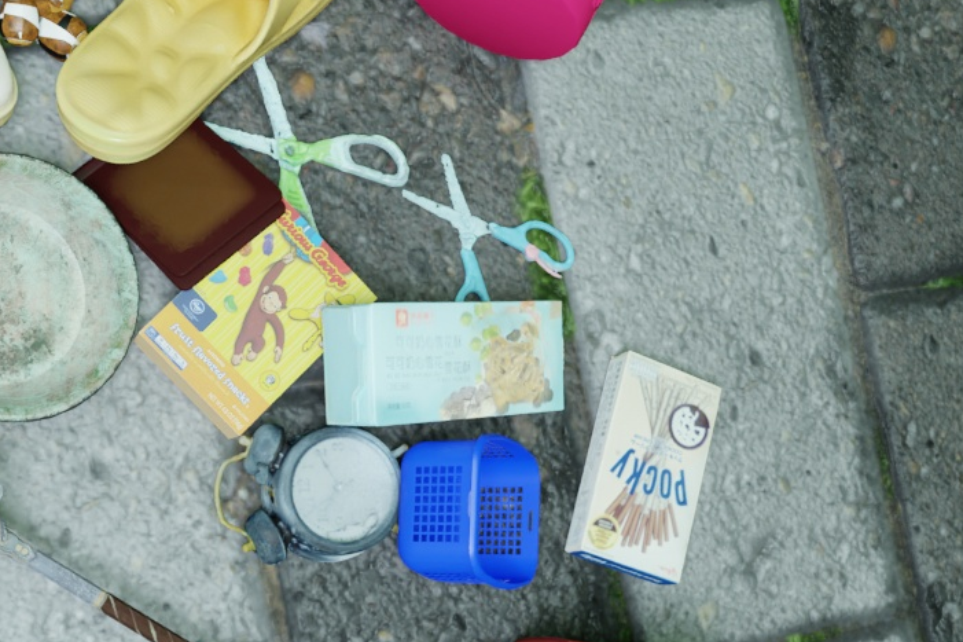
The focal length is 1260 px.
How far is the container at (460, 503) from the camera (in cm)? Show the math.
Edges: (484, 434), (484, 585)
Real size: about 9.7 cm
Apparent size = 585 - 434 = 151 px
Depth = focal length * real size / apparent size = 1260 * 9.7 / 151 = 80.9 cm
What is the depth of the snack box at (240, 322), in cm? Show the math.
Edges: (182, 391), (331, 245)
Real size: about 13.4 cm
Apparent size = sqrt((331 - 182)^2 + (391 - 245)^2) = 209 px
Depth = focal length * real size / apparent size = 1260 * 13.4 / 209 = 80.8 cm
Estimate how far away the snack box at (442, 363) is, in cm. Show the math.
Edges: (322, 363), (564, 356)
Real size: about 15.6 cm
Apparent size = sqrt((564 - 322)^2 + (363 - 356)^2) = 242 px
Depth = focal length * real size / apparent size = 1260 * 15.6 / 242 = 81.2 cm
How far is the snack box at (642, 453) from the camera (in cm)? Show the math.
Edges: (670, 366), (621, 572)
Real size: about 15.1 cm
Apparent size = sqrt((670 - 621)^2 + (572 - 366)^2) = 212 px
Depth = focal length * real size / apparent size = 1260 * 15.1 / 212 = 89.7 cm
